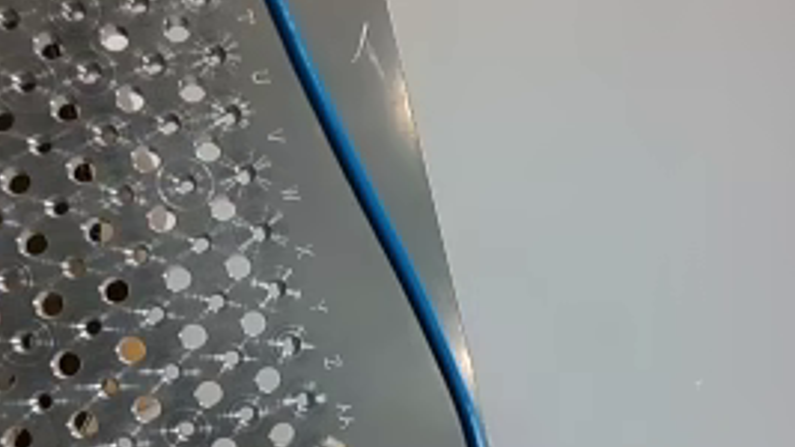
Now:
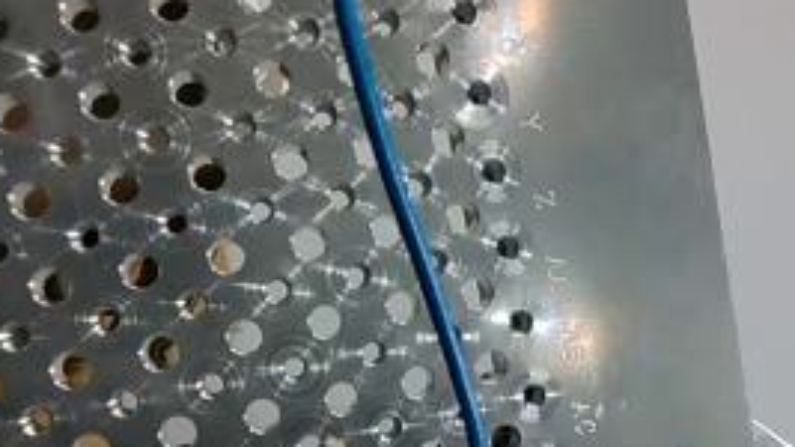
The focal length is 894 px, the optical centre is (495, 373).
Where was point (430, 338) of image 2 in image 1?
[287, 401]
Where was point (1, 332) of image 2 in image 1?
out of view
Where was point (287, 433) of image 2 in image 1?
out of view
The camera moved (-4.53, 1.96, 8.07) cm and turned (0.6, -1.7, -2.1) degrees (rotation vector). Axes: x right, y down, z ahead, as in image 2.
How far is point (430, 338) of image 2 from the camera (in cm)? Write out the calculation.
Same point in image 1: (287, 401)
Lens distortion: small
With the camera's turn undone = (287, 401) rotated by (-0.6, 1.7, 2.1) degrees = (314, 403)
Parallax in x = 314 - 430 = -116 px
Pixels from centre = 314 - 495 = -181 px
Depth = (focal length * move right - pixels from centre * move ahead) / parallax = (894 * (-4.53) - (-181) * 8.07) / (-116) = (-4049.82 - (-1460.67)) / (-116) = -2589.15 / (-116) = 22.3 cm
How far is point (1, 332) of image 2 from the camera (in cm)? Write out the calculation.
Same point in image 1: out of view, so can't triangulate
Depth: about 20.9 cm
